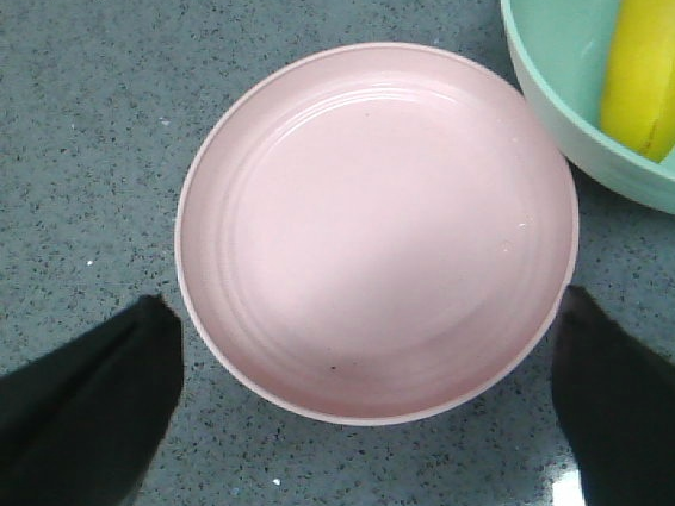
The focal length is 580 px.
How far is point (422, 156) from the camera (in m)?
0.319
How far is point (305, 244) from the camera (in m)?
0.308
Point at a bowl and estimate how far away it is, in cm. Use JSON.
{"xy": [377, 223], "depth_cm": 30.8}
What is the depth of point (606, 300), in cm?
28.4
